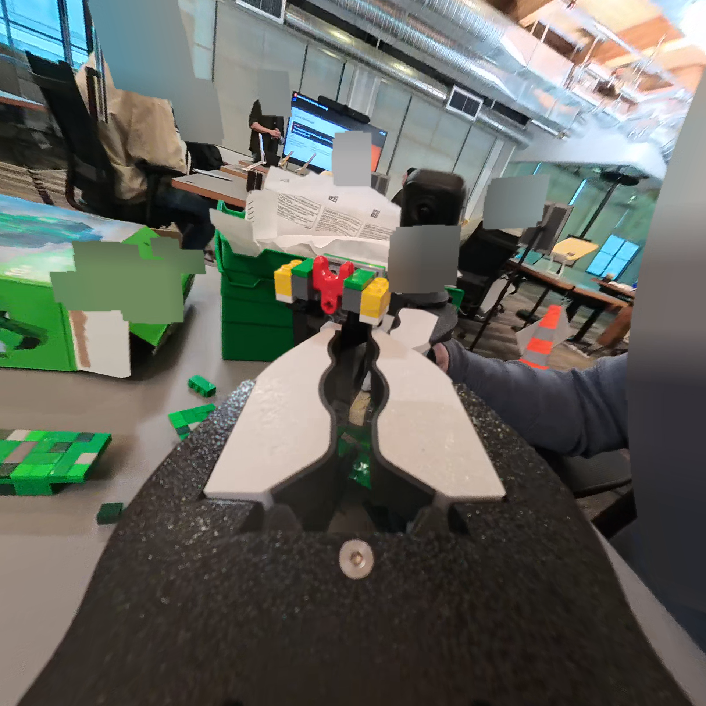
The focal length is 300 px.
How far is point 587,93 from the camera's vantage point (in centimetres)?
409.0

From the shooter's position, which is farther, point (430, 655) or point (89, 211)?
point (89, 211)

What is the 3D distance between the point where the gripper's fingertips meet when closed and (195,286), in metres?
0.402

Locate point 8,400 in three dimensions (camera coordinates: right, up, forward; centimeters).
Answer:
(-24.2, -3.4, 20.8)

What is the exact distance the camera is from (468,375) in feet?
1.035

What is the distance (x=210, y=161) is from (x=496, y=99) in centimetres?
451.7

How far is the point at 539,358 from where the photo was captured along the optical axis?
1.458 m

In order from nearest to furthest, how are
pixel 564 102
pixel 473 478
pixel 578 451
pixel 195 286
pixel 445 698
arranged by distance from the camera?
pixel 445 698 → pixel 473 478 → pixel 578 451 → pixel 195 286 → pixel 564 102

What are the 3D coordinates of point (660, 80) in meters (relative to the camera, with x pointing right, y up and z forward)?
(3.845, 3.412, 3.707)

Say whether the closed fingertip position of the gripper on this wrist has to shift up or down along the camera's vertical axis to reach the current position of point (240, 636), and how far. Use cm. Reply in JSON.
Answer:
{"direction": "down", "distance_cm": 4.9}

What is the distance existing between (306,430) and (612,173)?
5624mm

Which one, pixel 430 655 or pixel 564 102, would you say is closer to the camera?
pixel 430 655

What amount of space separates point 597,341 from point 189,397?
210.22 inches

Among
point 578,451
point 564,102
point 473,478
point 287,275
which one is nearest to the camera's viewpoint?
point 473,478

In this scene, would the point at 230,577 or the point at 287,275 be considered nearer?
the point at 230,577

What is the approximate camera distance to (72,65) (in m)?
3.645

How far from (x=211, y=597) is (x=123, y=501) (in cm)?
18.3

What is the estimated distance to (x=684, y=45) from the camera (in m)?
3.129

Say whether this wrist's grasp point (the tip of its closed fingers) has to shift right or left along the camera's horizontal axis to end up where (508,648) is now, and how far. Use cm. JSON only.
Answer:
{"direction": "right", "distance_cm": 2.1}

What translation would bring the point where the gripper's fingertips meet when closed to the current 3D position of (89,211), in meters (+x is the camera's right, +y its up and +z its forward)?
(-1.404, 0.744, 1.434)

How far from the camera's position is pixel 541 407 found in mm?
336

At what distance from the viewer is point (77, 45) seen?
365.5cm

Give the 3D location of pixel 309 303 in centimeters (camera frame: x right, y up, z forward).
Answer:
(-1.9, 2.2, 13.3)

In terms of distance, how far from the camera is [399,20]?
12.482 ft

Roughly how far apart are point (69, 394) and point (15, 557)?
122 mm

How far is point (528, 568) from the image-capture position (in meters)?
0.051

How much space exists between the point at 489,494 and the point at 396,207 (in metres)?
0.394
